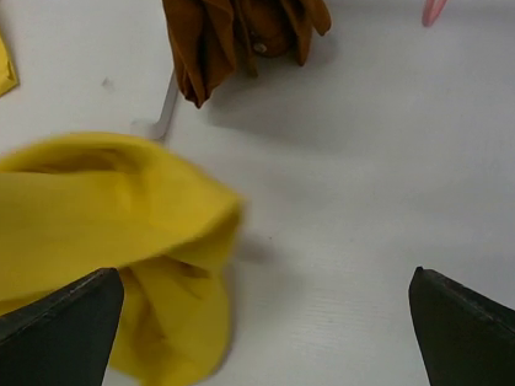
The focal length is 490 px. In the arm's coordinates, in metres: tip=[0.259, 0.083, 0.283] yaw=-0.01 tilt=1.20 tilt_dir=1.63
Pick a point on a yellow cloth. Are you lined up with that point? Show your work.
Yellow cloth: pixel (65, 207)
Going straight down, the gripper lands at: (329, 345)
Offset right in the image ≈ -0.142 m
Offset up in the image ≈ 0.070 m
Image right, in the arm's axes = (cos(yaw), sin(yaw)) = (cos(-0.01), sin(-0.01)) = (1.000, -0.010)
Image up, in the arm's axes = (-sin(yaw), cos(yaw)) = (0.010, 1.000)
Move = offset right × image right + offset up × image up = -0.142 × (1.000, -0.010) + 0.070 × (0.010, 1.000) = (-0.141, 0.071) m
New position = tip + move = (0.259, 0.083) + (-0.141, 0.071) = (0.118, 0.154) m
Distance to move = √((-0.141)² + 0.071²) = 0.158 m
Lined up (within 0.02 m)? 0.158 ≥ 0.02, so no
